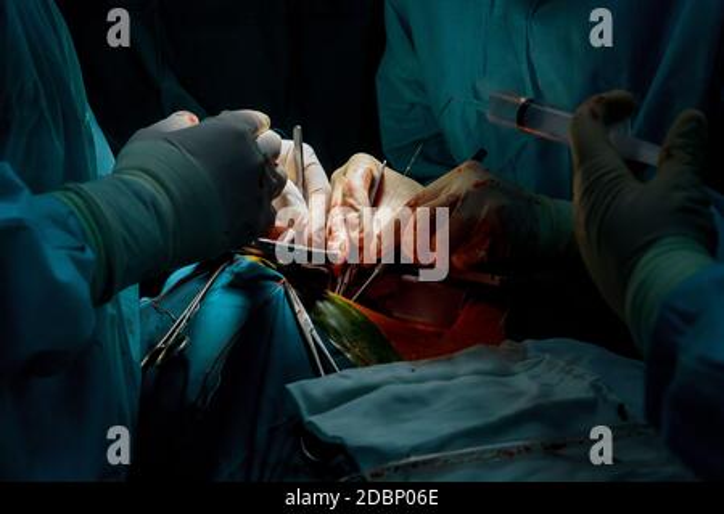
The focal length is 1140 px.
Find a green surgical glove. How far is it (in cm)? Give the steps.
Position in the image: (639, 208)
Opposite edges: (623, 92), (649, 320)
Apparent size = √((649 - 623)² + (320 - 92)²) = 229 px
Physical size ≈ 22.0 cm
Distance from the camera = focal length × physical size / apparent size = 1140 × 22.0 / 229 = 109.5 cm
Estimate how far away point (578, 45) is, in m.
1.447
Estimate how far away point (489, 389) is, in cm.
123.7
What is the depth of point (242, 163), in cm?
124.4
